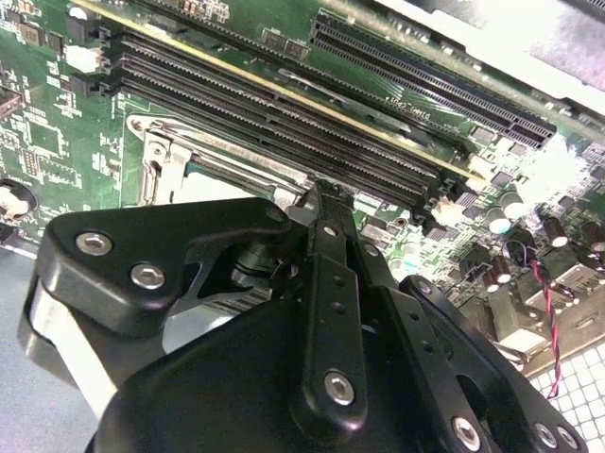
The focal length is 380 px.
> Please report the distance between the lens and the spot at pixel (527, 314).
171 mm
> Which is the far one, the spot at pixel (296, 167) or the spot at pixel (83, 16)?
The spot at pixel (296, 167)
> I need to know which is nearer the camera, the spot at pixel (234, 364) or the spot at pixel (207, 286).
The spot at pixel (234, 364)
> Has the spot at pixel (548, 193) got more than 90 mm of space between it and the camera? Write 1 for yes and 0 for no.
1
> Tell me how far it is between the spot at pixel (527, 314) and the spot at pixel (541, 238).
36 mm
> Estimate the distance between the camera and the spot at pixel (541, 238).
165 mm
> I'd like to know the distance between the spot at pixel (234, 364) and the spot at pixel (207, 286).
37 mm
